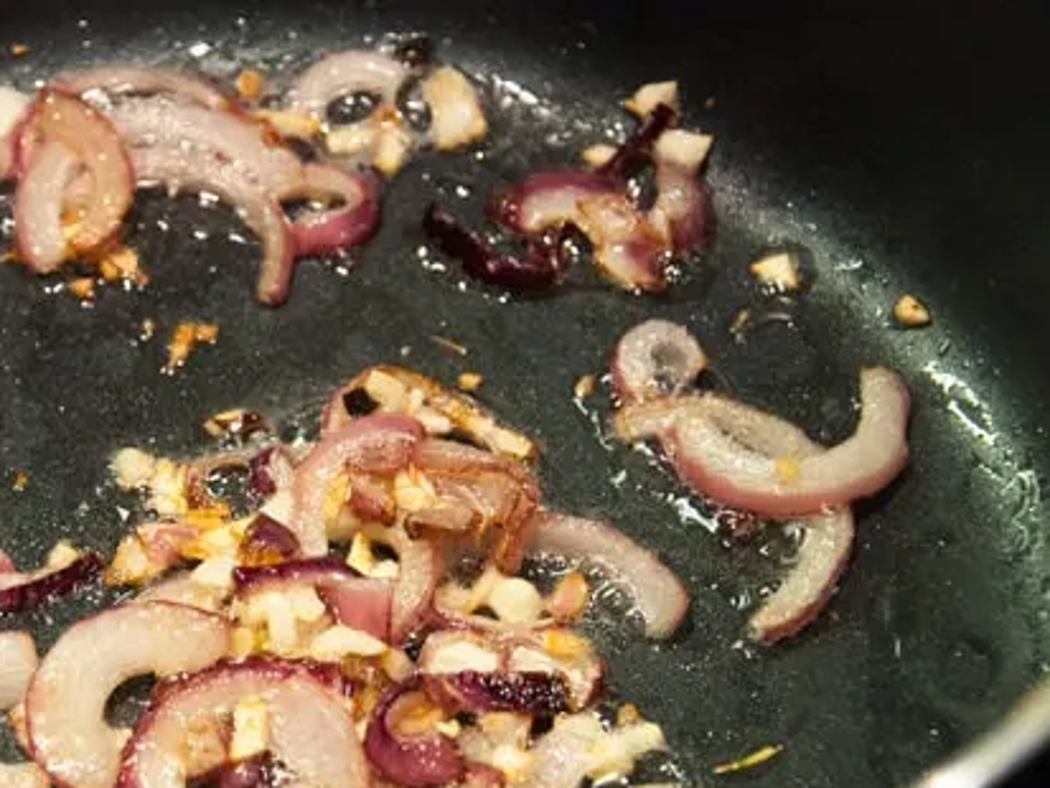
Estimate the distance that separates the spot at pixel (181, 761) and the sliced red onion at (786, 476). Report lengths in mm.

Roughly 102 millimeters.

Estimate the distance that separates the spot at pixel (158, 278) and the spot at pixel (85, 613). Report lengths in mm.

Roughly 69 millimeters.

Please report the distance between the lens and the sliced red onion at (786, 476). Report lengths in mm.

Roughly 427 millimeters.

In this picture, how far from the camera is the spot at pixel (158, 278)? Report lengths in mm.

Roughly 459 millimeters.

